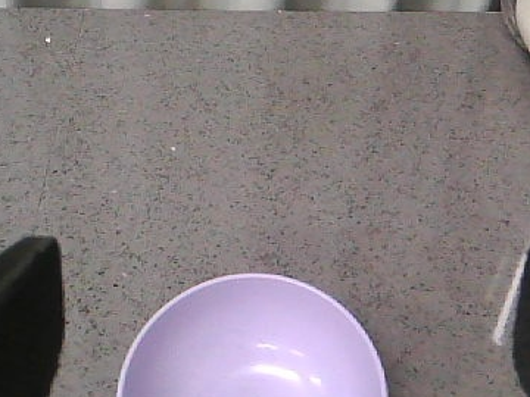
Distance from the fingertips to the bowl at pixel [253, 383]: 31.8 centimetres.
